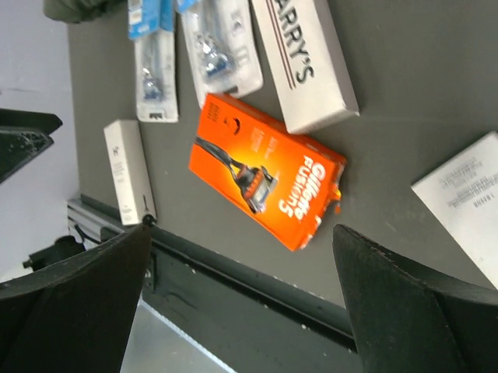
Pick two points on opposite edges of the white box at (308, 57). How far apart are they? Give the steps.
Actual span: about 6.1 cm
Opposite edges: (271, 68), (341, 49)
Apparent span = sqrt((341 - 271)^2 + (68 - 49)^2) = 73 px
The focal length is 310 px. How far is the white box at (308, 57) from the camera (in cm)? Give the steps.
Distance = focal length * actual span / apparent span = 310 * 6.1 / 73 = 25.9 cm
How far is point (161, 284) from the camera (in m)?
0.51
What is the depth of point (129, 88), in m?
0.50
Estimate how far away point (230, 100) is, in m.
0.34
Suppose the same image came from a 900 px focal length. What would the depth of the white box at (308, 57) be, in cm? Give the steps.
Distance = focal length * actual span / apparent span = 900 * 6.1 / 73 = 75.2 cm
